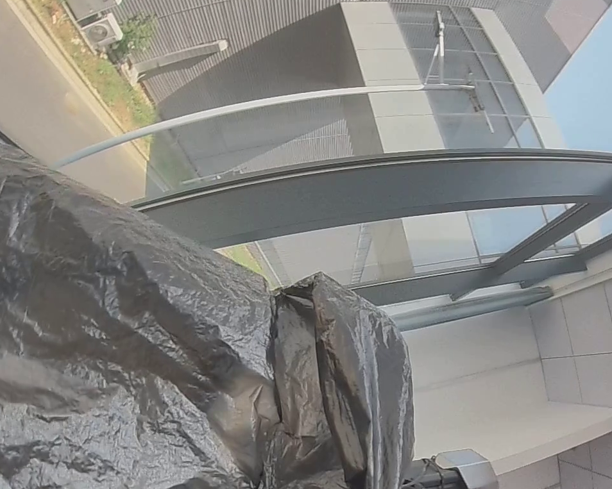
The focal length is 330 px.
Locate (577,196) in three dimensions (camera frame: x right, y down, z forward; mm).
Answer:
(880, -211, 902)

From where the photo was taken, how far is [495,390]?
2870mm

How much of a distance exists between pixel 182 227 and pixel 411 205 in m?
0.63

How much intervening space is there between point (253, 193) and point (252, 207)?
1.59 inches

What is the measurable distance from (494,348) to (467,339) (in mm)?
321

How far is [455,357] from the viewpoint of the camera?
3.05 m

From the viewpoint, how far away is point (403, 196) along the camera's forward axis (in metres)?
0.92

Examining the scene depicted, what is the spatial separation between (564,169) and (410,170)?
558mm

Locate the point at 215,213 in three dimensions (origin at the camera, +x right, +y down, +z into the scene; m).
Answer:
(-0.248, -0.088, 0.935)

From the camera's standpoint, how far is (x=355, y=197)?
92.6cm

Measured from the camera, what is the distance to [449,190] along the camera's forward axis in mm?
921

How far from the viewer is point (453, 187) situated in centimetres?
92.3

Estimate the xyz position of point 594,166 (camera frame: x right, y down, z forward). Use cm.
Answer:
(99.8, -34.2, 93.9)

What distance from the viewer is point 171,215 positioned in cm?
94.6

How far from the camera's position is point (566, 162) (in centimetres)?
94.3

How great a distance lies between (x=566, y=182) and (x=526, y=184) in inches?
6.71

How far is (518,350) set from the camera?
2975mm
